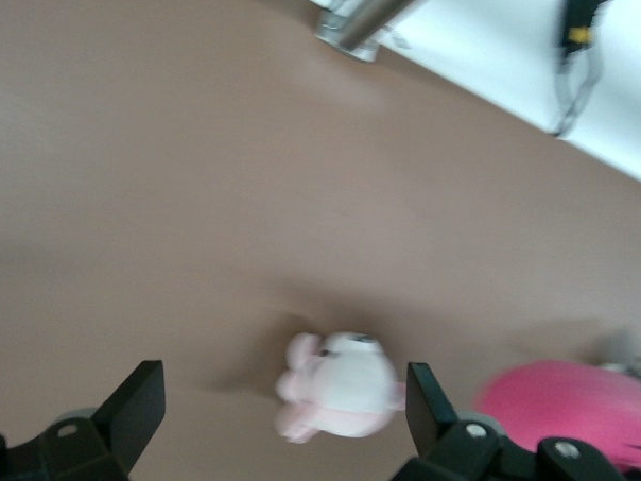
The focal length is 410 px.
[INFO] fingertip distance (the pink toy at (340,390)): 291 millimetres.
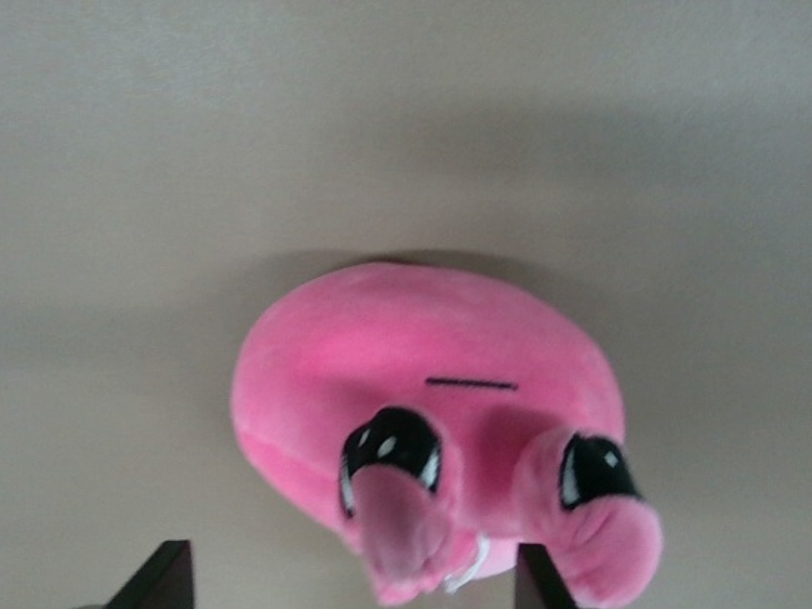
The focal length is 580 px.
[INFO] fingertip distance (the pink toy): 85 millimetres.
